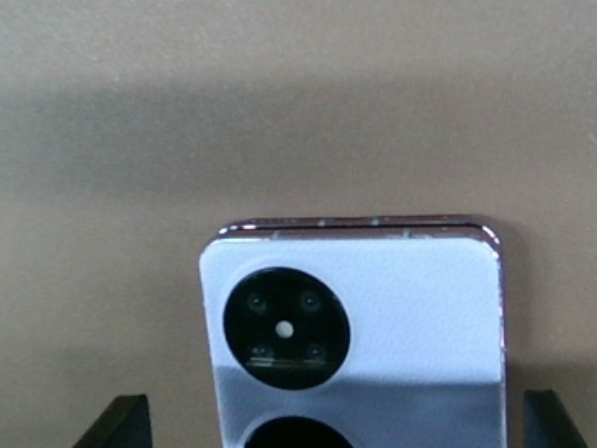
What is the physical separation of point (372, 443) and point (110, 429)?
0.060 metres

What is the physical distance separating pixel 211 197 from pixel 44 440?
96 millimetres

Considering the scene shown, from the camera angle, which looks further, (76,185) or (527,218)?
(76,185)

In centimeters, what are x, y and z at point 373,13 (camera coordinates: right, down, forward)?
(1.7, -4.9, 14.3)

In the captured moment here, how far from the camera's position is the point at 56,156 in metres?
0.176

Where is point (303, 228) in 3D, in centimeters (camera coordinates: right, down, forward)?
(0.2, 0.1, 15.5)

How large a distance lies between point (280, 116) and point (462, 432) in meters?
0.087

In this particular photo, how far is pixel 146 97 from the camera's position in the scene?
0.541 feet

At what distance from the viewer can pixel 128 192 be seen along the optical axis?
174 millimetres

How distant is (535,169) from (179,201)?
0.298 ft

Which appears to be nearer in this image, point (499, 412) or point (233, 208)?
point (499, 412)

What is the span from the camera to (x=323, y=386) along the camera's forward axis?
6.11 inches

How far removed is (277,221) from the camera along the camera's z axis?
16.2cm

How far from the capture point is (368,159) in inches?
6.04

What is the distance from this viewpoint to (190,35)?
15.7 centimetres

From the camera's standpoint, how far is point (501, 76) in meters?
0.139
